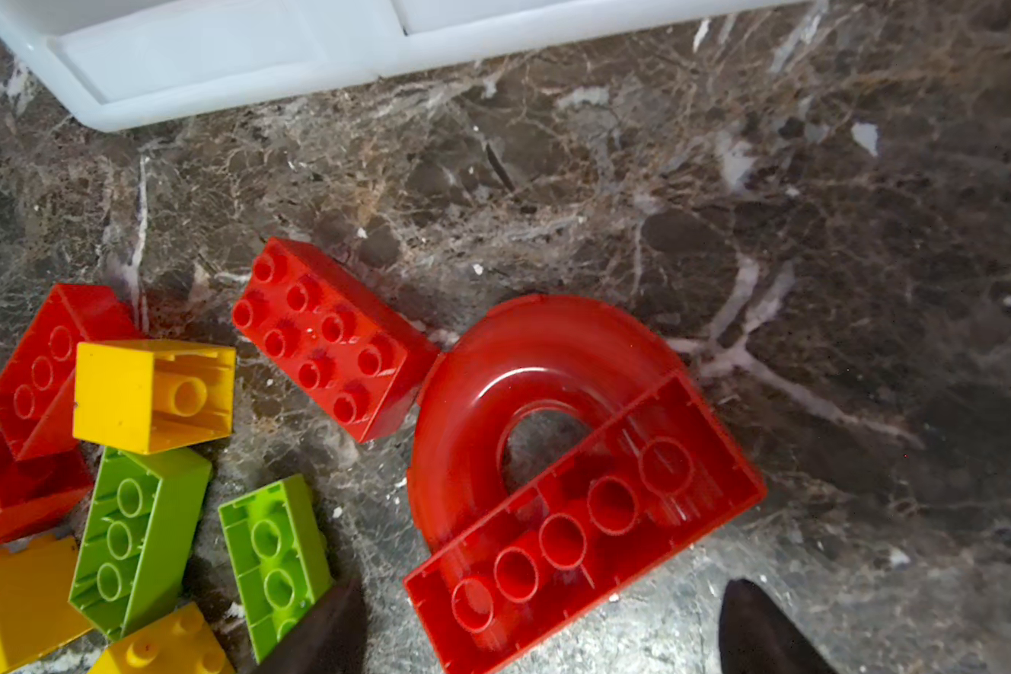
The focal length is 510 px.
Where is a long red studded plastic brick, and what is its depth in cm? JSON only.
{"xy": [658, 477], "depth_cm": 12.1}
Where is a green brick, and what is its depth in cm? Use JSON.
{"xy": [150, 487], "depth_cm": 18.5}
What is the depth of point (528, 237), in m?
0.157
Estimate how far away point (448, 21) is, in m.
0.125
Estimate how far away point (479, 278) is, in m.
0.163
